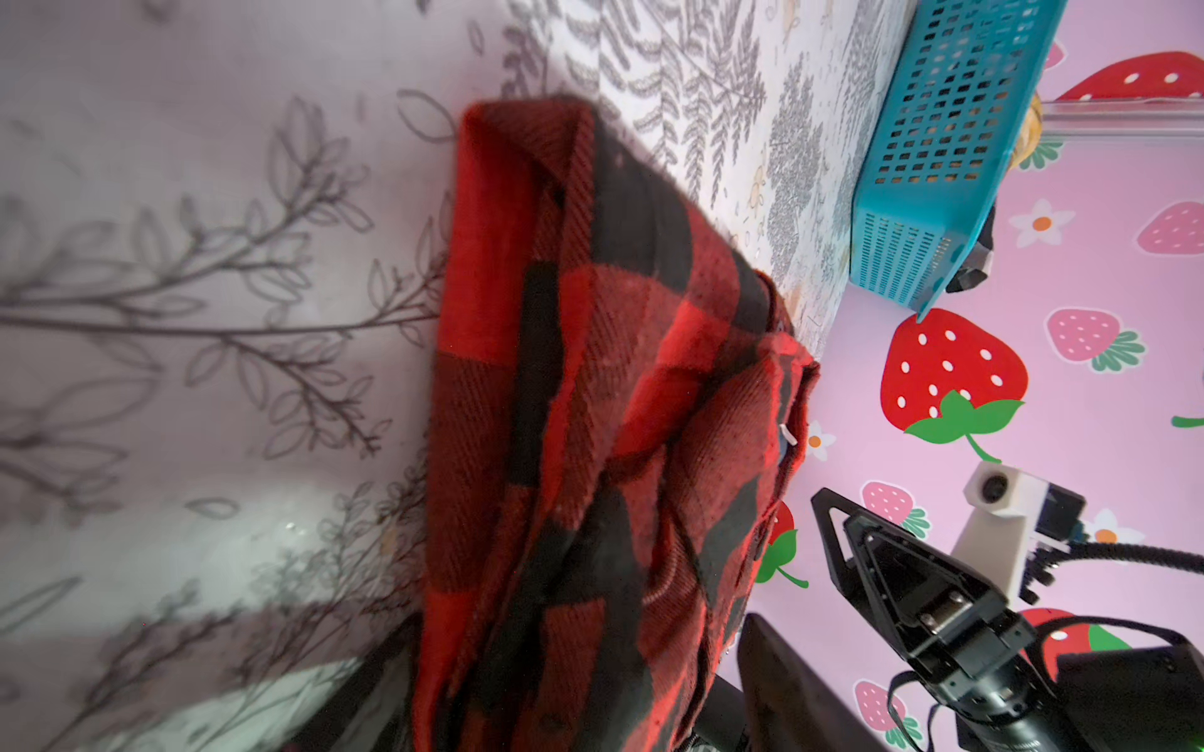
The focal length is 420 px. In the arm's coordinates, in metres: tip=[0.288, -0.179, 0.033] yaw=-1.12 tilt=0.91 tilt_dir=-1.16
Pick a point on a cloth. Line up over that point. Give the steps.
Cloth: at (545, 599)
Where the gripper would land: (496, 568)
Offset right in the image ≈ -0.011 m, ignoring height (the point only appears right of the landing spot because of the viewpoint)
Offset up in the image ≈ 0.023 m, ignoring height (the point only appears below the landing spot because of the viewpoint)
Image right, in the arm's axes = (cos(yaw), sin(yaw)) = (cos(-1.12), sin(-1.12)) = (0.436, -0.900)
Image up, in the arm's axes = (-sin(yaw), cos(yaw)) = (0.900, 0.436)
Move = offset right · image right + offset up · image up = -0.011 · (0.436, -0.900) + 0.023 · (0.900, 0.436) = (0.016, 0.020) m
Target = tip + move = (0.288, -0.179) + (0.016, 0.020) = (0.304, -0.159) m
Length of the move = √(0.016² + 0.020²) = 0.026 m
Lined up before the move (within 0.02 m)? 0.026 ≥ 0.02, so no
